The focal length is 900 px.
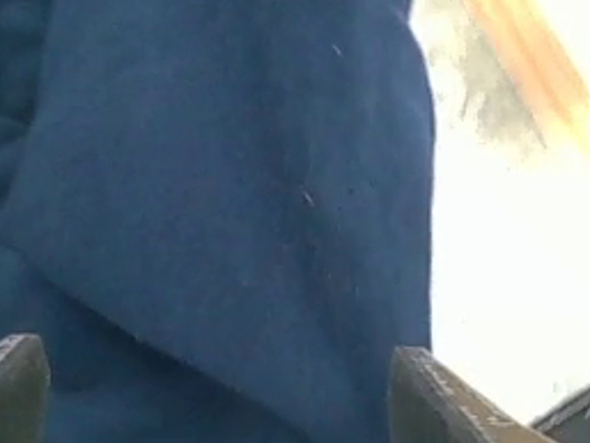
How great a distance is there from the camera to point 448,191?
553mm

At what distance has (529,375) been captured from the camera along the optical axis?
21.17 inches

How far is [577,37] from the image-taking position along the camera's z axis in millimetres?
563

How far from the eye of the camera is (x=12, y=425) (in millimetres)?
131

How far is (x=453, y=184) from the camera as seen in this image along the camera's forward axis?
55.5 centimetres

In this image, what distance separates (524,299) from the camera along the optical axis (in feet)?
1.812

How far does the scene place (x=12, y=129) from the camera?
1.339 feet

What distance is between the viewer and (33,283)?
353 mm

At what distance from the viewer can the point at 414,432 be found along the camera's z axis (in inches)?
5.29
